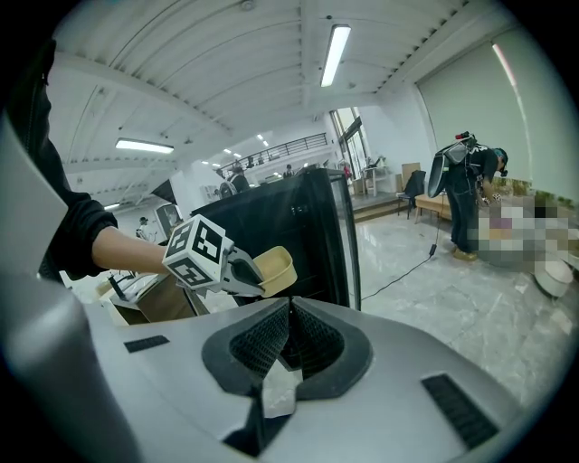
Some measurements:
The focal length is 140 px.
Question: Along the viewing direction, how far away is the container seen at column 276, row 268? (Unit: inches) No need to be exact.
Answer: 16 inches

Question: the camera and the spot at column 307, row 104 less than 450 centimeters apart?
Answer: yep

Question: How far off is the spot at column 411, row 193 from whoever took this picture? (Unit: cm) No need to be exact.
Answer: 203 centimeters

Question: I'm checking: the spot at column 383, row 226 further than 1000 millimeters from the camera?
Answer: yep

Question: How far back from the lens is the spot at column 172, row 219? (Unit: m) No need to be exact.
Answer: 4.05 meters

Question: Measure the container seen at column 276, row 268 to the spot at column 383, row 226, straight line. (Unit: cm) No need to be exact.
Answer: 250 centimeters

